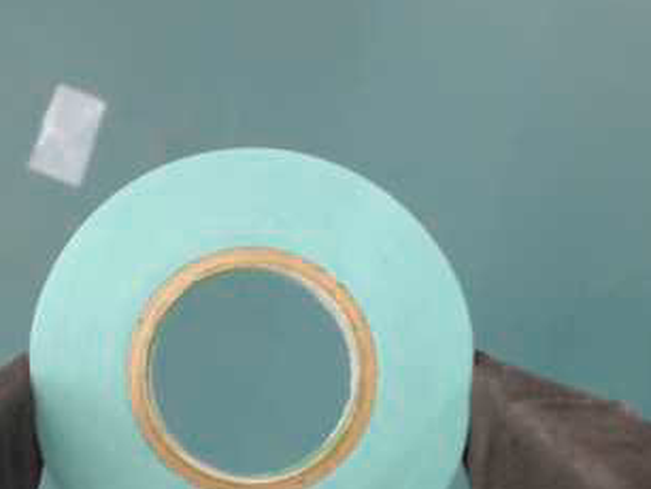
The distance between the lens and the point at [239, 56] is 11.0 inches.
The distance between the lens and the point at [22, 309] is 10.6 inches.
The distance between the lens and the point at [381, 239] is 6.4 inches.
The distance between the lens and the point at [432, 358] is 6.3 inches.
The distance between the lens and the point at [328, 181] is 6.5 inches.
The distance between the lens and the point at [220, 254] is 6.3 inches.
